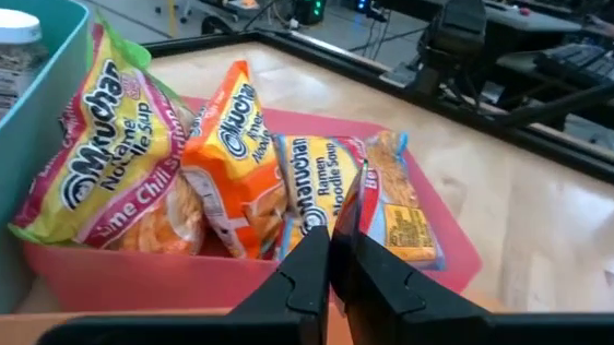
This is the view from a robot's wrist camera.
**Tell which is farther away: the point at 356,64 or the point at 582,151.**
point at 356,64

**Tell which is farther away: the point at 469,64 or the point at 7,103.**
point at 469,64

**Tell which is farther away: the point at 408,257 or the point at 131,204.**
point at 408,257

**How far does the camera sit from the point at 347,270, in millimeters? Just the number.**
88

